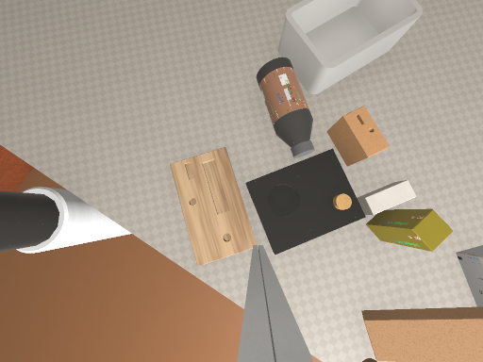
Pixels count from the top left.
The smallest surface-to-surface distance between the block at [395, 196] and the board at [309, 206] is 0.006m.
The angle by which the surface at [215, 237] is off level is 0°.
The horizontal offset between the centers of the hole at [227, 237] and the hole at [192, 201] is 0.070m.
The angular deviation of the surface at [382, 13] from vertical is 0°.
